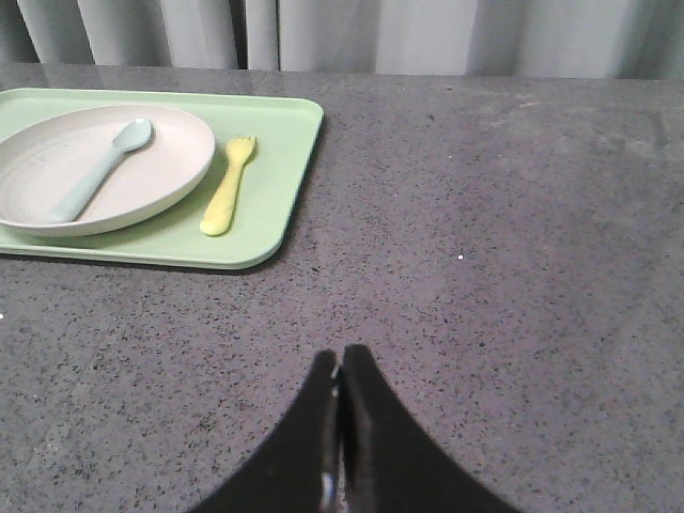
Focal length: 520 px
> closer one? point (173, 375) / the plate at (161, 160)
When point (173, 375) and the plate at (161, 160) are compared by distance to the camera, the closer is point (173, 375).
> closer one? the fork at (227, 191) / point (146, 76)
When the fork at (227, 191) and point (146, 76) are compared by distance to the camera, the closer is the fork at (227, 191).
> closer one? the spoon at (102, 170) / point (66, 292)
When the spoon at (102, 170) and point (66, 292) are compared by distance to the camera, the closer is point (66, 292).
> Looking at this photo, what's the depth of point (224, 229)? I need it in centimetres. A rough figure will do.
Point (224, 229) lies at roughly 41cm from the camera.
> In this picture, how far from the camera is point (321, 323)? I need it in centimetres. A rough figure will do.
The distance from the camera to point (321, 323) is 34cm.
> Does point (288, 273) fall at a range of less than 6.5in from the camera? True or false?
false
